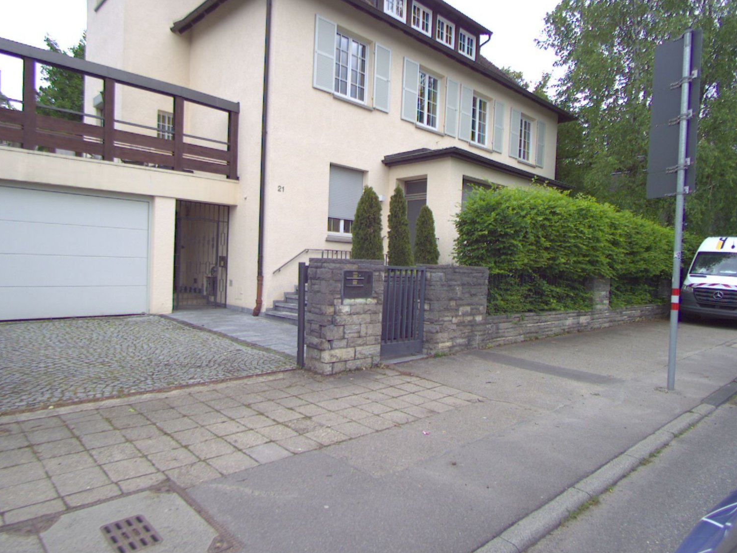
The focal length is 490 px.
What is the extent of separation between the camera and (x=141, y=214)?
10.3 metres

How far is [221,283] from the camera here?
12401 millimetres

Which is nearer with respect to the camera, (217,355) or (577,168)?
(217,355)

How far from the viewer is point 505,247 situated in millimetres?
8990

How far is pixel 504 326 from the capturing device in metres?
9.24

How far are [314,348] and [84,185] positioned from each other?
20.8 ft

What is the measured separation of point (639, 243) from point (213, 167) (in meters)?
10.7

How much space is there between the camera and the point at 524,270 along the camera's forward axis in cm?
988

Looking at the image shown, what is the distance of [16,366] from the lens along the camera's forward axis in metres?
5.68

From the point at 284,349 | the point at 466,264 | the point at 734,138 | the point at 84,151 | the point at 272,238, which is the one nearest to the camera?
the point at 284,349

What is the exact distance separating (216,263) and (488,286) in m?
6.84

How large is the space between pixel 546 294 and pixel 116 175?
9.38 metres

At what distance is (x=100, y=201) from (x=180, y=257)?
7.05 feet

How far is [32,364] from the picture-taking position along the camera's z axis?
5.79m

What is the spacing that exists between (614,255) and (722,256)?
644 cm

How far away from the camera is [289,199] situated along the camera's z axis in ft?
37.0

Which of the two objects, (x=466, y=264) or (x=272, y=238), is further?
(x=272, y=238)

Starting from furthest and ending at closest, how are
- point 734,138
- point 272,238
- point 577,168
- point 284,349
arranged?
point 577,168 > point 734,138 > point 272,238 > point 284,349

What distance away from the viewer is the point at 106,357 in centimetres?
642

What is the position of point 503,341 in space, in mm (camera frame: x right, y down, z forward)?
(2445, 1141, 9242)

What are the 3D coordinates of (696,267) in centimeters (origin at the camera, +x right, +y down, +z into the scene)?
(977, -26, 1569)

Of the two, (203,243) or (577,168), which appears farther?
(577,168)

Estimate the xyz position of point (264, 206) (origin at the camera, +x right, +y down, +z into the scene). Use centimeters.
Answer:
(-237, -153, 1093)
